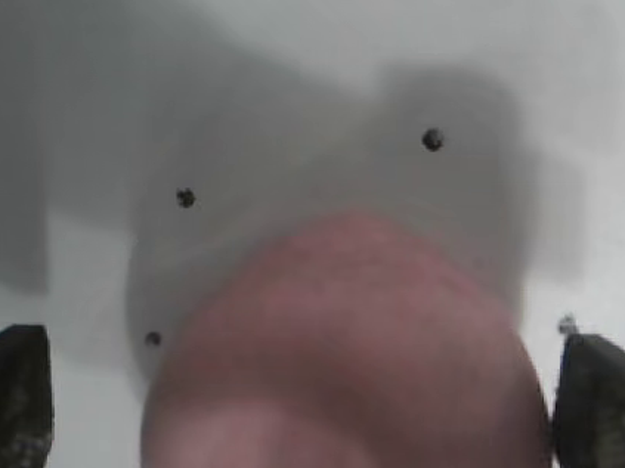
If you measured from the camera, would the spot at pixel (470,393) or the spot at pixel (42,107) be closer?

spot at pixel (470,393)

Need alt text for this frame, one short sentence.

Blurry close-up of a rounded pinkish object between dark gripper tips, over a pale surface with small dark spots.

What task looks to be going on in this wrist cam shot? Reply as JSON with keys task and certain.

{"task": "possibly gripping or approaching a rounded object over a pale surface", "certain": false}

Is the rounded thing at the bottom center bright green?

No, it's a dull pinkish red.

How far away from the viewer does the spot at pixel (345,389) sit? Give it in mm. Roughly is fine.

108

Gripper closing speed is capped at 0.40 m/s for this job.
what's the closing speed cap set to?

It's capped at 0.40 m/s.

